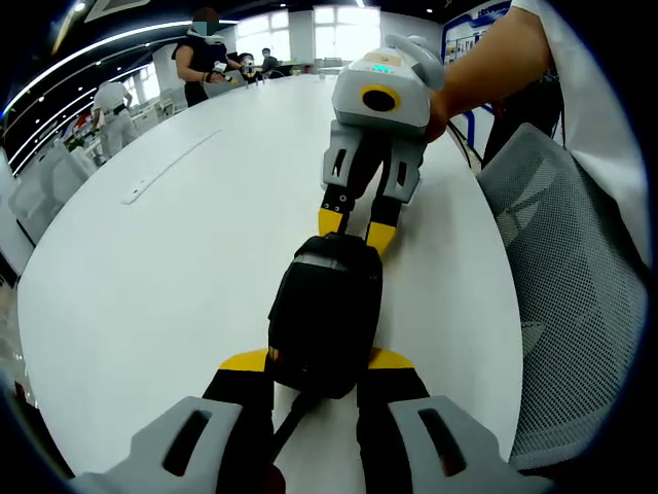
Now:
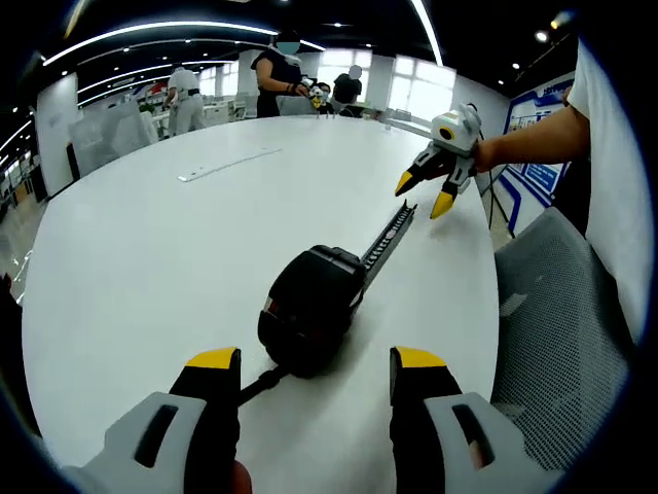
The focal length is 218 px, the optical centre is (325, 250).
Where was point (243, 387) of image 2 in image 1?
[280, 419]
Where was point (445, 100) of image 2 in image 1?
[374, 38]
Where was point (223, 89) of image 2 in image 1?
[145, 94]
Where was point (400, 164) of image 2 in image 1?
hidden
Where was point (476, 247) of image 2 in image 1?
[457, 176]
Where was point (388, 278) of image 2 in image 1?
hidden
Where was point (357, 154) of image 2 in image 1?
[300, 110]
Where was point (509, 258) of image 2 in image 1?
[492, 182]
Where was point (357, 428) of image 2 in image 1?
hidden
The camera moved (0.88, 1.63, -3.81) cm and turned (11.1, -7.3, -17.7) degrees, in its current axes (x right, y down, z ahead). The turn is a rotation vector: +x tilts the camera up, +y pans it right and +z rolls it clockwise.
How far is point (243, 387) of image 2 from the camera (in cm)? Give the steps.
Match in image 1: (280, 419)
Lens distortion: too large to triangulate
Depth by eye ~ 13.0 cm
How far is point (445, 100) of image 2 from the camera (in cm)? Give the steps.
Match in image 1: (374, 38)
Lens distortion: too large to triangulate
Depth by eye ~ 381.0 cm
